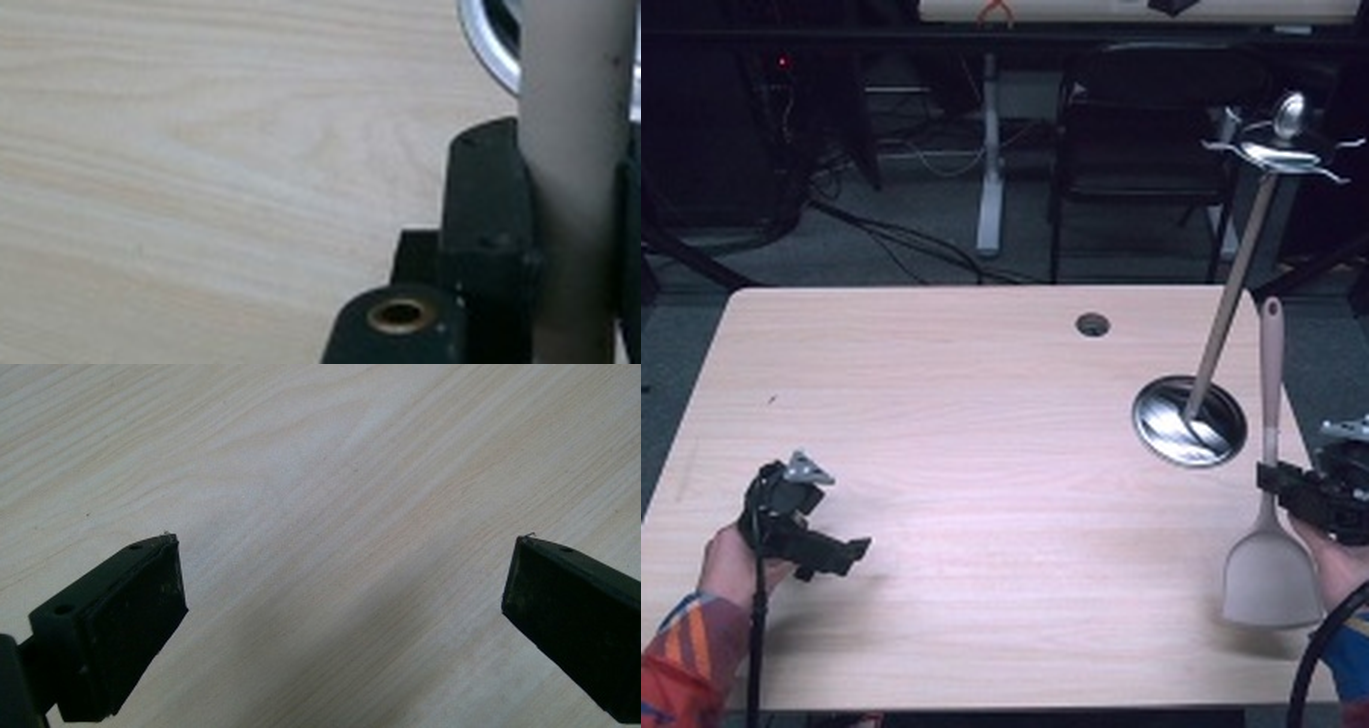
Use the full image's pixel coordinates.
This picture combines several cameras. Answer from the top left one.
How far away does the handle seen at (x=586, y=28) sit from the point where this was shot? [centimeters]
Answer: 7.9 centimeters
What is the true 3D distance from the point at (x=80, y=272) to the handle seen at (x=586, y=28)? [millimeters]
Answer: 251 millimeters
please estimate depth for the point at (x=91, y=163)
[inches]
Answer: 12.8 inches
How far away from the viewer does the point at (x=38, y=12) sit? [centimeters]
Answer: 37.6 centimeters
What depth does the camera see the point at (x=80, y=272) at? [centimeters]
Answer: 30.2 centimeters
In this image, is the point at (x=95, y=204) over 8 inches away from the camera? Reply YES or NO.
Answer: YES
